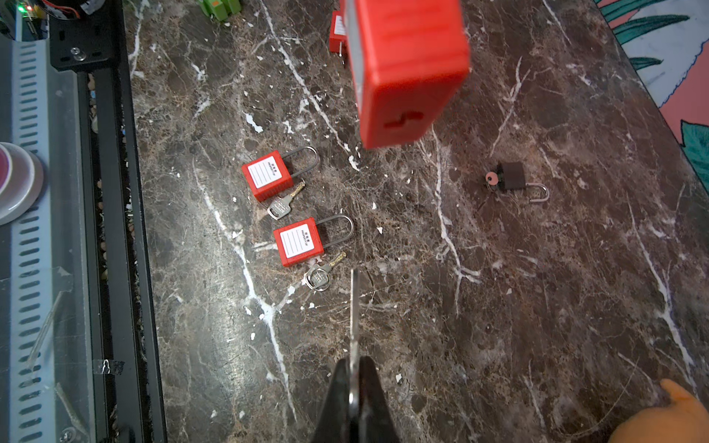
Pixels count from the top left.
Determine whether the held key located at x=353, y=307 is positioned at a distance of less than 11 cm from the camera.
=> No.
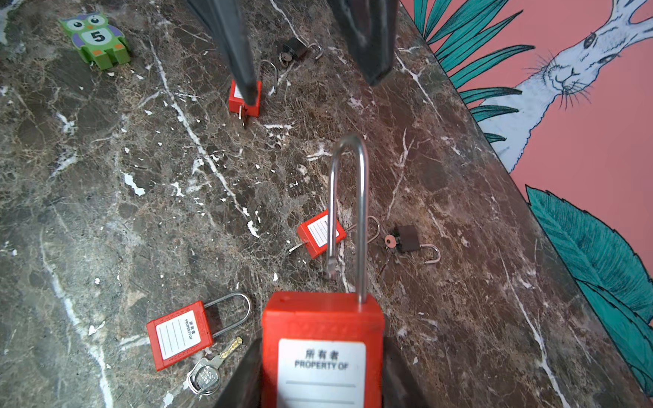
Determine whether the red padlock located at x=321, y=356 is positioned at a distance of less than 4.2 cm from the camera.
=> No.
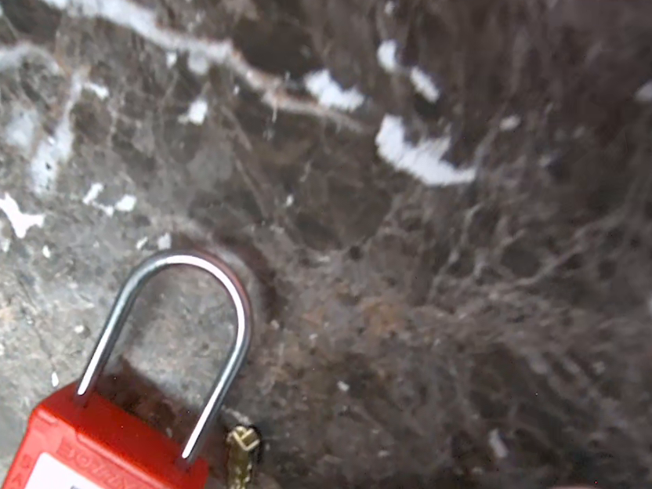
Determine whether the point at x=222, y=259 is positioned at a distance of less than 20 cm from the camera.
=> Yes.
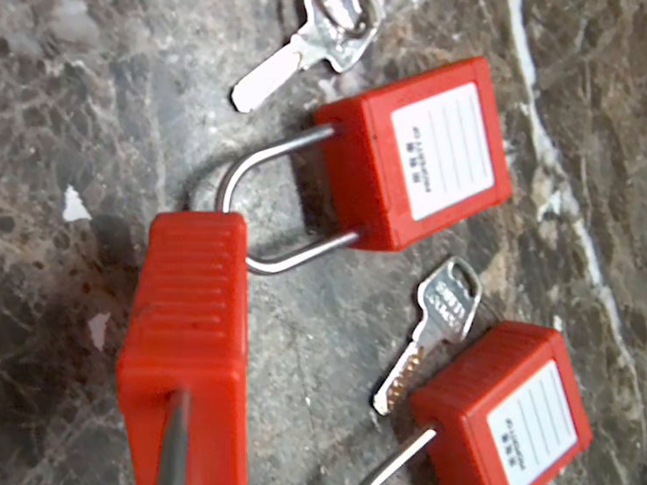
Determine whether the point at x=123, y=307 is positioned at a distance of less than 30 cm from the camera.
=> Yes.
